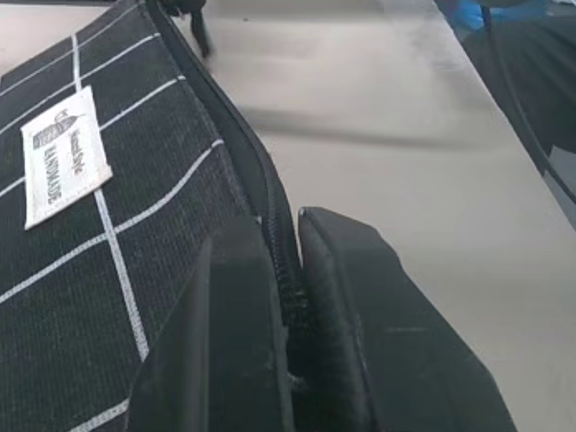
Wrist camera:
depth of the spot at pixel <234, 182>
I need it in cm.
~12.8 centimetres.
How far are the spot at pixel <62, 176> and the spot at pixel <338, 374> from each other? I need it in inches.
~4.9 inches.
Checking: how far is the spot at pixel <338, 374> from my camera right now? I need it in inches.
~2.7 inches.
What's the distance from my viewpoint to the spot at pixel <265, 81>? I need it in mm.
~303 millimetres.
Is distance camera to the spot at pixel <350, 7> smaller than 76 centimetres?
Yes.
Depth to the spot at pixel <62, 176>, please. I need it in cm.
~17.3 centimetres.
